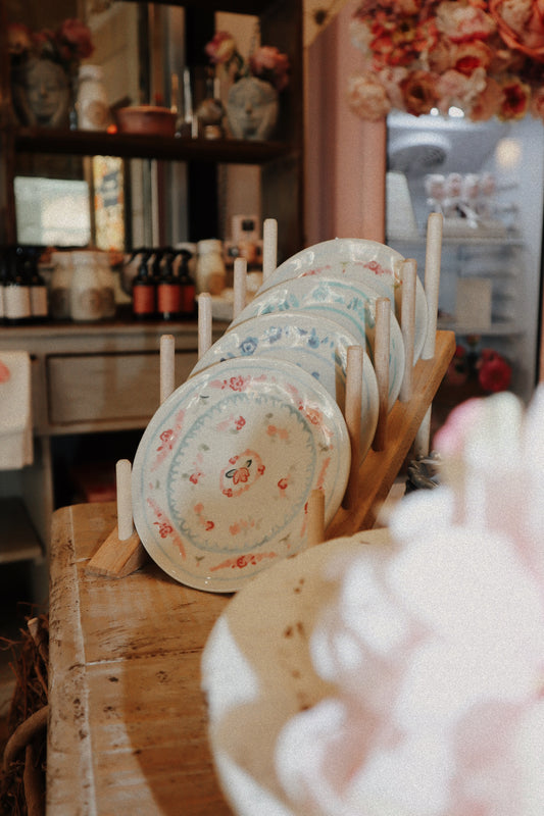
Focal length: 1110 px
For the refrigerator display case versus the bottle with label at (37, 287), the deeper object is the refrigerator display case.
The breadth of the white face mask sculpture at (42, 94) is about 0.17 m.
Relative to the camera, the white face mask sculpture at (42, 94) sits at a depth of 2.85 m.
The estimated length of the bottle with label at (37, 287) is 0.19 m.
